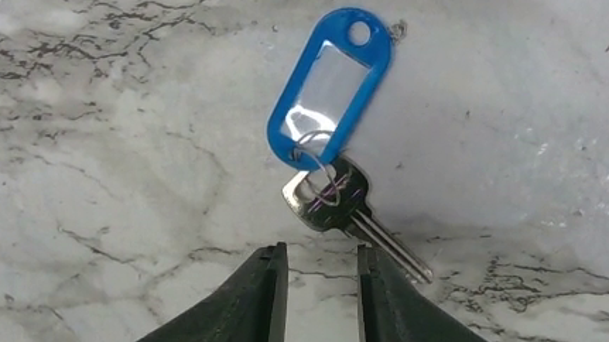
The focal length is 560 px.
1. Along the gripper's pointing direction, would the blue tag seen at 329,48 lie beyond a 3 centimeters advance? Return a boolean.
true
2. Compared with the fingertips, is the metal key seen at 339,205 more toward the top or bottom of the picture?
Top.
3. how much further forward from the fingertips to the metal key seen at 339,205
About 2.3 centimeters.
